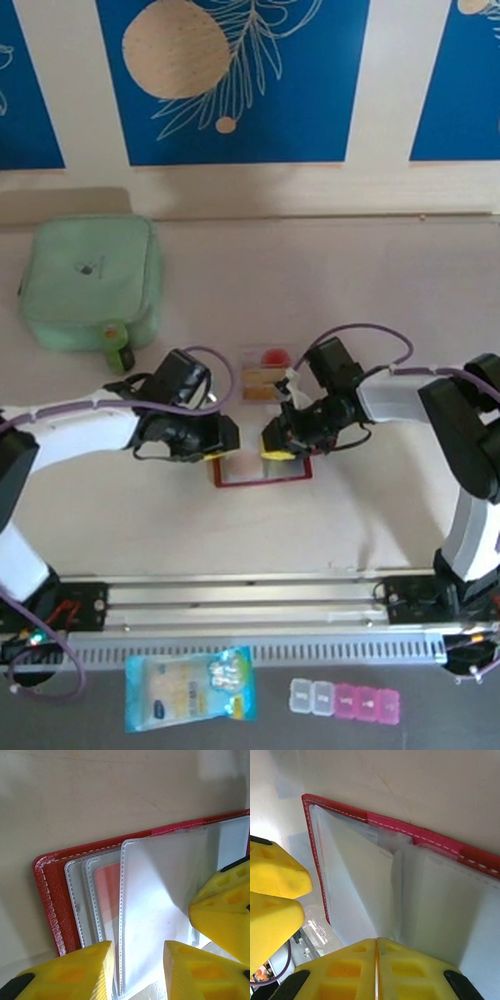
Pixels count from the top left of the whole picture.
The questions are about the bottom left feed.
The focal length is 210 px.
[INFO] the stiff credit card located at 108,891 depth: 10.0 cm
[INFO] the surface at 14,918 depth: 8.6 cm
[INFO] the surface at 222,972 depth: 6.4 cm
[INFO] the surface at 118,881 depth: 10.2 cm
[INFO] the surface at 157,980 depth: 14.5 cm
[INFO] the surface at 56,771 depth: 7.8 cm
